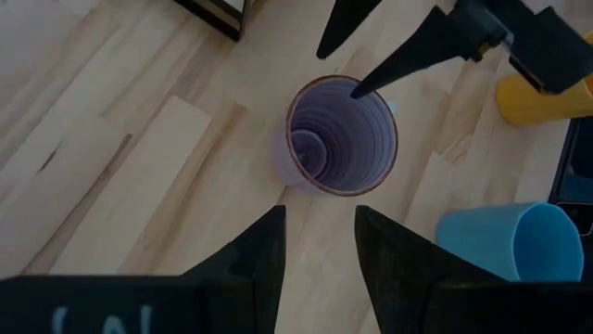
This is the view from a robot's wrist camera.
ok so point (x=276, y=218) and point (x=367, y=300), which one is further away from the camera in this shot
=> point (x=367, y=300)
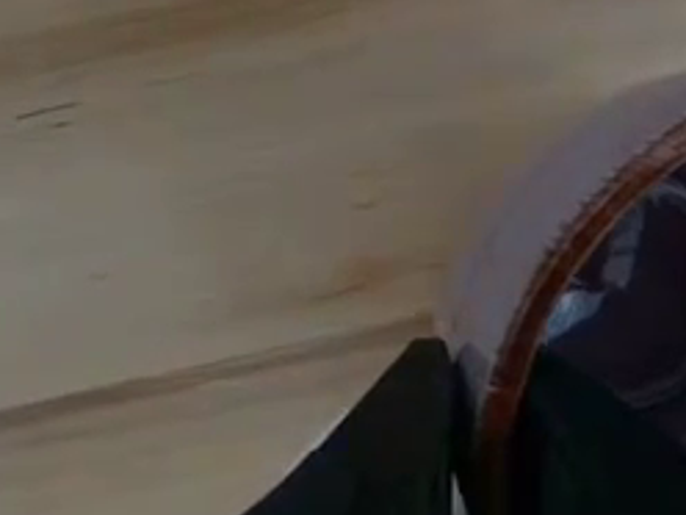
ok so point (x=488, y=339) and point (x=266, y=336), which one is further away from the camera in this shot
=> point (x=266, y=336)
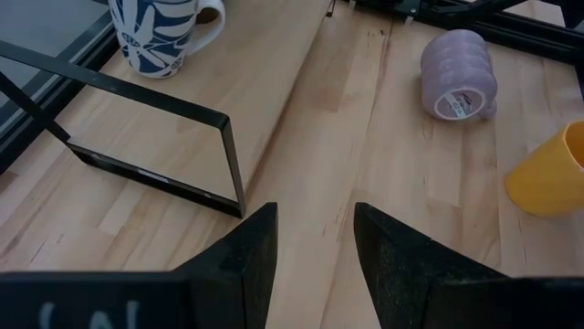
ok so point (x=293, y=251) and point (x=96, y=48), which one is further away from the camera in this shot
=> point (x=96, y=48)
